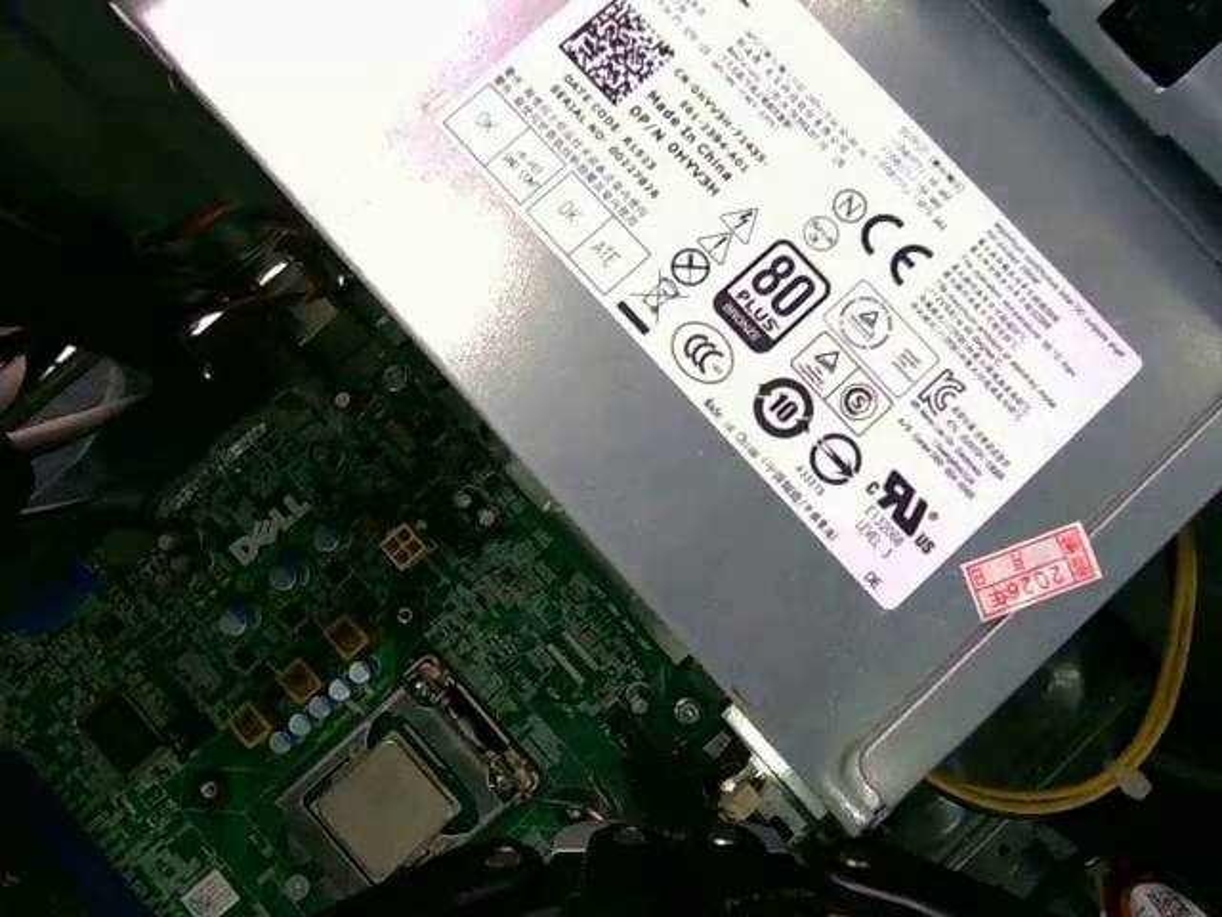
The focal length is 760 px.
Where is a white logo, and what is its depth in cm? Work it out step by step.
Pixel: (243, 549)
Edges: (235, 558), (298, 502)
Apparent size = sqrt((298 - 235)^2 + (558 - 502)^2) = 84 px
Physical size: about 2.5 cm
Distance from the camera = focal length * physical size / apparent size = 760 * 2.5 / 84 = 22.6 cm
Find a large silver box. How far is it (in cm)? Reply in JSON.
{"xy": [863, 692], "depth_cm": 8.4}
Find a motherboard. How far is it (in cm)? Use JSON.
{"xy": [354, 660], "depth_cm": 22.1}
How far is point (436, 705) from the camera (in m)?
0.218
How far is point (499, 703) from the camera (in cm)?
22.3
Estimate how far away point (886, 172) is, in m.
0.089
